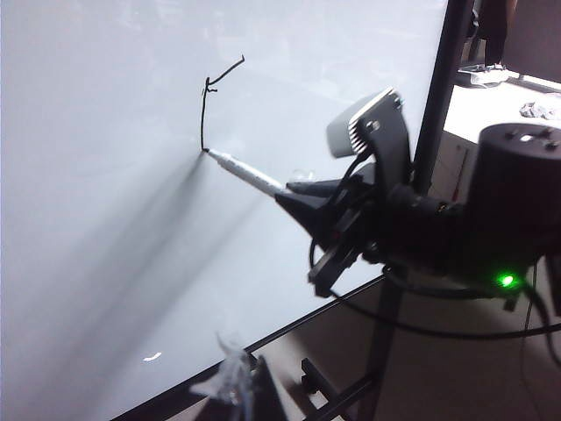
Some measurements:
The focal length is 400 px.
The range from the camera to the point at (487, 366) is 137.9 centimeters.
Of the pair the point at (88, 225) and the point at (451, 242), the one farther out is the point at (88, 225).
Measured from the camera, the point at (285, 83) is 42.9 centimeters away.
